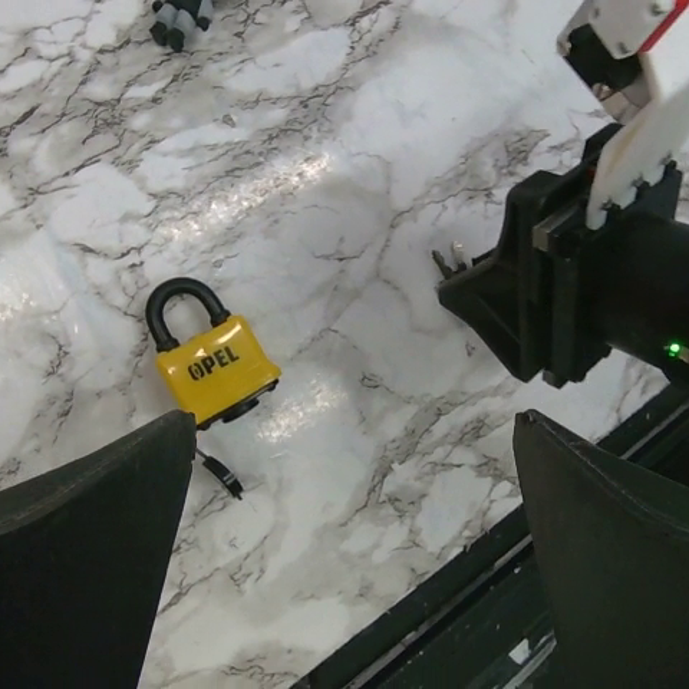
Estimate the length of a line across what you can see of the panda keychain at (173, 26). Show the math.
True size ~ 2.5 cm
Opposite edges: (152, 26), (208, 26)
Size in pixels = 208 - 152 = 56 px
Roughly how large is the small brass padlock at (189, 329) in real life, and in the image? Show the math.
True size ~ 6.8 cm
Opposite edges: (159, 285), (246, 412)
Size in pixels = sqrt((246 - 159)**2 + (412 - 285)**2) = 154 px
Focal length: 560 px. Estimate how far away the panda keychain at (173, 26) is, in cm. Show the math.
Distance = focal length * true size / size in pixels = 560 * 2.5 / 56 = 25.0 cm
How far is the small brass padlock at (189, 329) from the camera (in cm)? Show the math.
Distance = focal length * true size / size in pixels = 560 * 6.8 / 154 = 24.7 cm
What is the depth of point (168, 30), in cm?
24.9
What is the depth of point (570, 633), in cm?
10.9
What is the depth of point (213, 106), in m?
0.270
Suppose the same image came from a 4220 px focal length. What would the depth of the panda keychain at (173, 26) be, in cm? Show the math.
Distance = focal length * true size / size in pixels = 4220 * 2.5 / 56 = 188.4 cm
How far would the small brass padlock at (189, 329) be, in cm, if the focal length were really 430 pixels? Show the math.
Distance = focal length * true size / size in pixels = 430 * 6.8 / 154 = 19.0 cm
